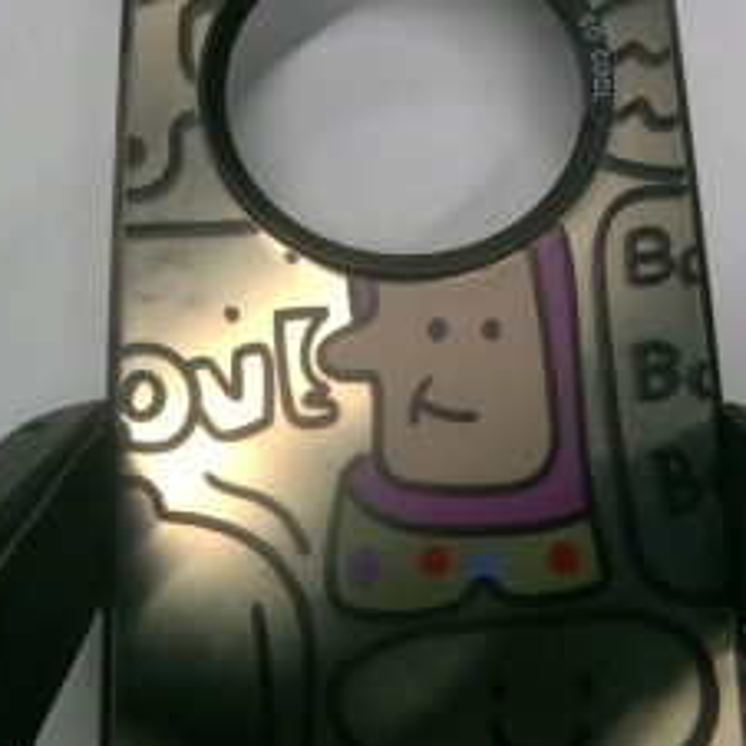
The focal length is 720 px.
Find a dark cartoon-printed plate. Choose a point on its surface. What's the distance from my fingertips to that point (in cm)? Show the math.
Where the fingertips would meet: pixel (401, 444), depth ≈ 11.4 cm
Dark cartoon-printed plate: pixel (424, 612), depth ≈ 7.9 cm
Ahead = object depth − fingertip depth = 7.9 − 11.4 = -3.5 cm
Right of the fingertips ≈ 0.0 cm
Down from the fingertips ≈ 1.6 cm
Distance = √(ahead² + right² + down²) = √((-3.5)² + 0.0² + 1.6²) = 3.8 cm
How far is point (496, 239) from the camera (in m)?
0.086
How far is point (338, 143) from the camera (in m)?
0.123
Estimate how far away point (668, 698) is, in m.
0.079
